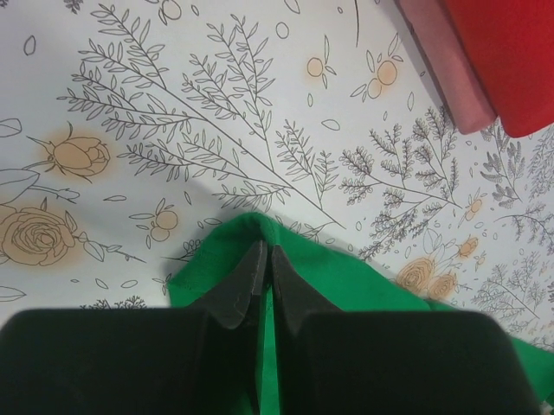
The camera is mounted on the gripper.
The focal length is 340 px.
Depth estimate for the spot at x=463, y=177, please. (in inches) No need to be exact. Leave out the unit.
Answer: 9
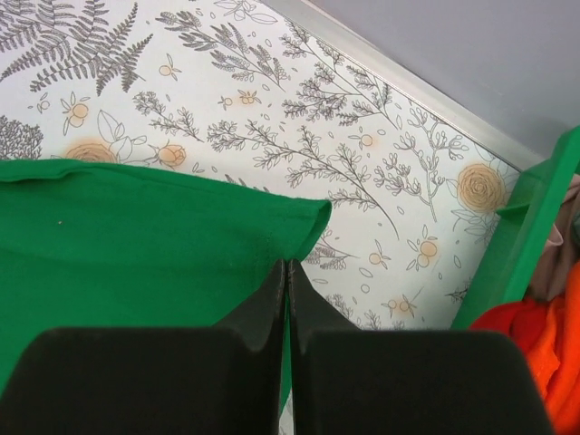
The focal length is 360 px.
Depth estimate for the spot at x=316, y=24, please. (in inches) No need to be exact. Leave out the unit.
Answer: 11
